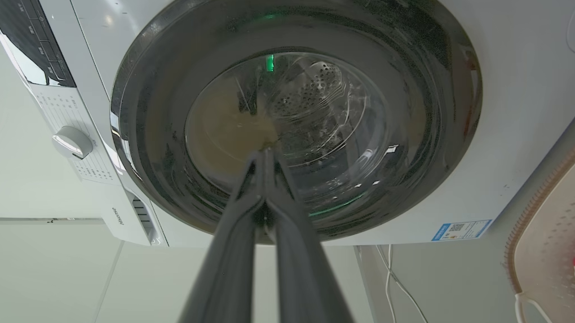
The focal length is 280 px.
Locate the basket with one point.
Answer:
(567,224)

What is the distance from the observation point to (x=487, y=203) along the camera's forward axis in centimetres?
56.6

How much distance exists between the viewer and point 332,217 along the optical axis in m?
0.532

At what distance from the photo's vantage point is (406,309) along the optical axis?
1.052 meters

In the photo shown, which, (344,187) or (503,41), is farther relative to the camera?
(344,187)

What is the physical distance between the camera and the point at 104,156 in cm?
44.3

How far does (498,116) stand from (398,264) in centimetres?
80.9

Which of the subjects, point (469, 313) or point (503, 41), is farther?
point (469, 313)

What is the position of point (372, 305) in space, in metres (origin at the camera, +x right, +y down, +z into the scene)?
(0.385, 0.656, 1.345)

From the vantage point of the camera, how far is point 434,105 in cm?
36.8

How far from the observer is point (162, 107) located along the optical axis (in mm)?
339

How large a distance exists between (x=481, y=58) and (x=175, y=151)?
1.411 ft

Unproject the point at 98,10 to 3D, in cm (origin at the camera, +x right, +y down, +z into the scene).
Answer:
(-21.6, -17.2, 28.5)

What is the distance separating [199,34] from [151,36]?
55 mm

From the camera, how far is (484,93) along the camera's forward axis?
15.84 inches

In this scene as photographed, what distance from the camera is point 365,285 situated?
1.423 m

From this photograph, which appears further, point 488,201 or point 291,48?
point 488,201

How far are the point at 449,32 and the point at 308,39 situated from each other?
16.2cm
